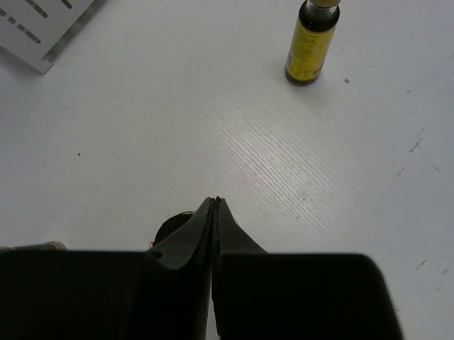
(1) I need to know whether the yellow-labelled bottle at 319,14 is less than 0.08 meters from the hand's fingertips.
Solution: No
